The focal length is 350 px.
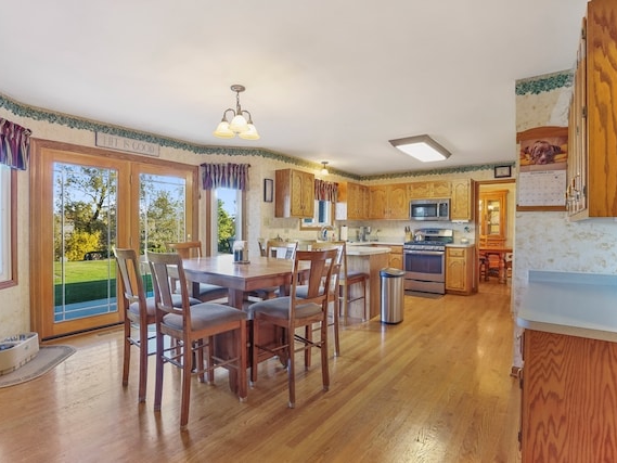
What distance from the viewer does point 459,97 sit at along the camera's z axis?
3.07 metres

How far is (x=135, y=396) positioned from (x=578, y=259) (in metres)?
3.19

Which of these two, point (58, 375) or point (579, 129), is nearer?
point (579, 129)

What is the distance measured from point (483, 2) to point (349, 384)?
8.28 ft

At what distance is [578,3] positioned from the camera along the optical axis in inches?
70.1

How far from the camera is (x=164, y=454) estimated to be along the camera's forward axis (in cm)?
178

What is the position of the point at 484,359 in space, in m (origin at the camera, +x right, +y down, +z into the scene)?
(1.55, 1.13, 3.06)

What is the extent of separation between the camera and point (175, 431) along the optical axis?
6.53 ft

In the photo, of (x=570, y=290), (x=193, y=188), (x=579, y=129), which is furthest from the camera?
(x=193, y=188)

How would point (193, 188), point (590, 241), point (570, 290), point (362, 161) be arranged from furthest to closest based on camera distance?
point (362, 161), point (193, 188), point (590, 241), point (570, 290)

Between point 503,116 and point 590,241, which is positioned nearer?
point 590,241

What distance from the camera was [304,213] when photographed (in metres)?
5.45

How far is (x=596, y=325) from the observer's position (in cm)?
120

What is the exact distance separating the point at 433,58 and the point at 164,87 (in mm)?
2110

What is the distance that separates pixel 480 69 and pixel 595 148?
5.39ft

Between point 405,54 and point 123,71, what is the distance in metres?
2.04

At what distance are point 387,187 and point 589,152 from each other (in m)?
5.86

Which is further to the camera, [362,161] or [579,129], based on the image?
[362,161]

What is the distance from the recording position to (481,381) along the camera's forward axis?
104 inches

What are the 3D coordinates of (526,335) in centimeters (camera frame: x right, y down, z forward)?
(83, 40, 132)

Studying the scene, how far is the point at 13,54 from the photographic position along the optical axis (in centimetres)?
233

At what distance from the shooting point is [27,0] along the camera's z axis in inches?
69.7

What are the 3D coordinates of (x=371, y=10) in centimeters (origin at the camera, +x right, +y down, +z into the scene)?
(33, -118, 184)
